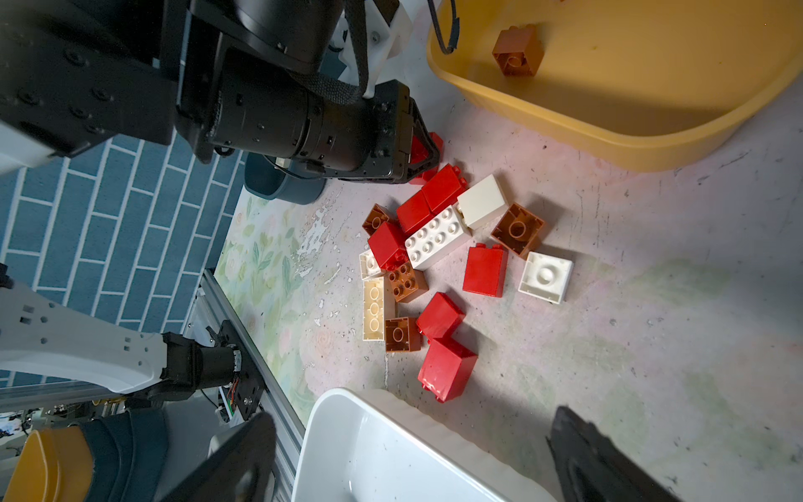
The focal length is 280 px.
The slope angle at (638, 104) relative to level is 1°.
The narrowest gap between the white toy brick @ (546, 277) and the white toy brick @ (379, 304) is 134mm.
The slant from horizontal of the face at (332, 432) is 76°.
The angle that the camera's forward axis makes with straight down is 40°.
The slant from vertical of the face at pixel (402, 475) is 89°.
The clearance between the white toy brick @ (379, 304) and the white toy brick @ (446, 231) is 35mm.
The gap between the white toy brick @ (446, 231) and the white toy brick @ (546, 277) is 58mm.
